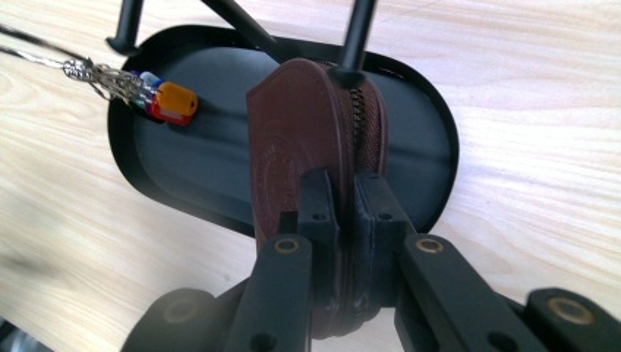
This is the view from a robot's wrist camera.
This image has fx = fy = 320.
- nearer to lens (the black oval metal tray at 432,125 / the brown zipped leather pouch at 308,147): brown zipped leather pouch
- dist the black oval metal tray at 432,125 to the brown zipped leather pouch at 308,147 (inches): 6.3
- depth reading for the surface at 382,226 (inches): 3.0
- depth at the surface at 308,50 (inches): 9.6
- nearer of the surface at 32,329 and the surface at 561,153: surface at 561,153
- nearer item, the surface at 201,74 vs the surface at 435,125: surface at 435,125
